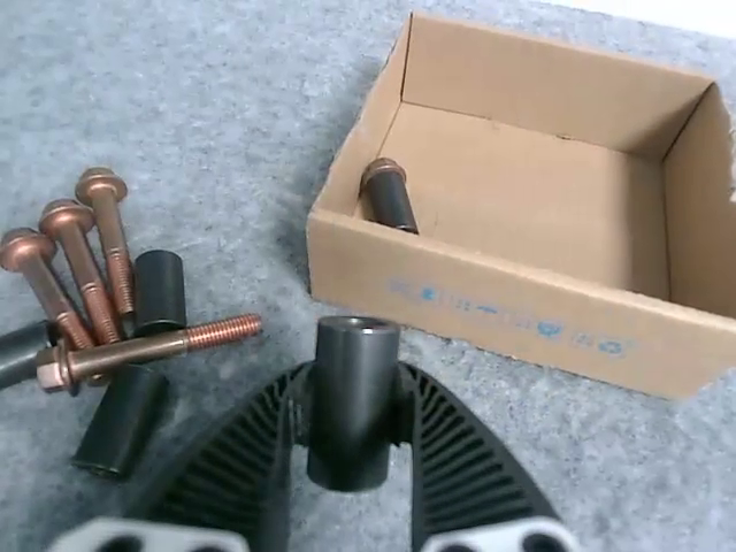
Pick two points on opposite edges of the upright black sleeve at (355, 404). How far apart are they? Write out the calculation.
Actual span ≈ 2.0 cm
Opposite edges: (307, 402), (397, 406)
Span in the image = sqrt((397 - 307)^2 + (406 - 402)^2) = 90 px
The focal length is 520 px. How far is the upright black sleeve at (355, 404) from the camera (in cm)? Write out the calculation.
Depth = focal length * actual span / span in the image = 520 * 2.0 / 90 = 11.6 cm
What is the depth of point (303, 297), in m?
0.209
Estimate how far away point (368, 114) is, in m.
0.214
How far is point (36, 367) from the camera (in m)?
0.176
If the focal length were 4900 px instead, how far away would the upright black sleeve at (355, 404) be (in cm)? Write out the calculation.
Depth = focal length * actual span / span in the image = 4900 * 2.0 / 90 = 108.9 cm
